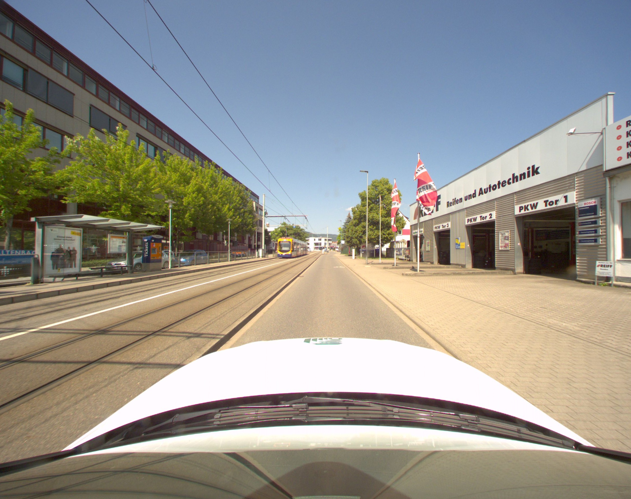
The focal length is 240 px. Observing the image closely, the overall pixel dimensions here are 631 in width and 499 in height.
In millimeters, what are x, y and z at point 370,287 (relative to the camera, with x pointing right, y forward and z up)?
(1967, 9172, -1493)

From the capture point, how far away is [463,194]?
1720 centimetres

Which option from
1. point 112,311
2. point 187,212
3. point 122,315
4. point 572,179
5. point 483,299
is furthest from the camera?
point 187,212

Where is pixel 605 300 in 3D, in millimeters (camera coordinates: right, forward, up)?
(7168, 5937, -1294)

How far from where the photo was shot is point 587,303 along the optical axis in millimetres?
5769

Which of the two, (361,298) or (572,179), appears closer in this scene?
(361,298)

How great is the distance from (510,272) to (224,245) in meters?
44.3

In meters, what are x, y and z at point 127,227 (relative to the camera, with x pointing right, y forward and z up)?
(-9.24, 11.32, 0.99)

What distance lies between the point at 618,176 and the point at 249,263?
22918mm

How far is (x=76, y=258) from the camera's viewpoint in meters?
9.57

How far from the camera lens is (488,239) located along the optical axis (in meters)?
21.9

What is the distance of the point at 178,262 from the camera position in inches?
785

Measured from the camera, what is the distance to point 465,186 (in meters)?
17.0

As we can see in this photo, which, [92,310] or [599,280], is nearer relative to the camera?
[92,310]

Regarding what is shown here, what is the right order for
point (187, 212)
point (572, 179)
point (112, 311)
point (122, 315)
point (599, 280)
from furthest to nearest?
point (187, 212)
point (572, 179)
point (599, 280)
point (112, 311)
point (122, 315)

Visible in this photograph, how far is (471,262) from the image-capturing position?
16.8m

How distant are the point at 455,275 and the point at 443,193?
10.7 metres

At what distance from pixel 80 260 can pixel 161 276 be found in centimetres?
291

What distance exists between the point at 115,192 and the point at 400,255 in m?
30.9

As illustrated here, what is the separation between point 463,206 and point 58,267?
22245 millimetres

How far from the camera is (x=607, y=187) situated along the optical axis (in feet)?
27.2

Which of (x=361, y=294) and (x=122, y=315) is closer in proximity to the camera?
(x=122, y=315)

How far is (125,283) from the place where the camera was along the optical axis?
9.24m
